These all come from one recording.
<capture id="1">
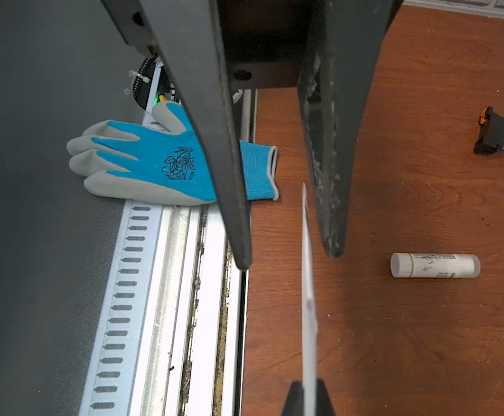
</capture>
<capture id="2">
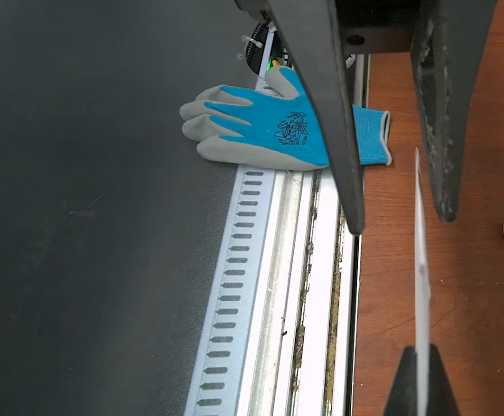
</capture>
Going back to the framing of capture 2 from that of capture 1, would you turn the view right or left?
Left.

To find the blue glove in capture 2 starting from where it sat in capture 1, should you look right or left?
Right.

